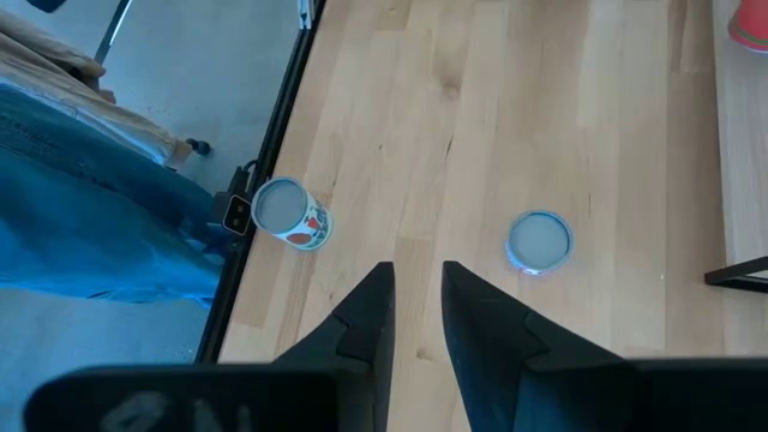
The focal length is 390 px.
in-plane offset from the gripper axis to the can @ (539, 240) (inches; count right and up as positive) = [6.0, -4.5]
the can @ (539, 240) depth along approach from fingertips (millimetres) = 273
